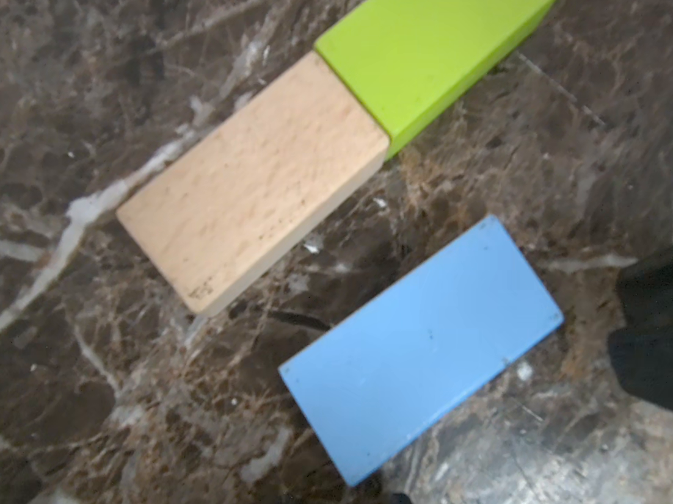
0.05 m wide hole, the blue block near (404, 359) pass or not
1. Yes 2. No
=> 1. Yes
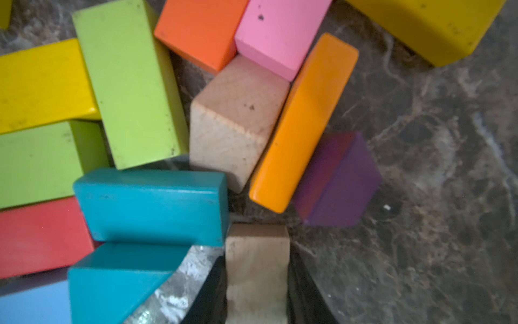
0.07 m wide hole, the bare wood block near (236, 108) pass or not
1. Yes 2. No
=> 1. Yes
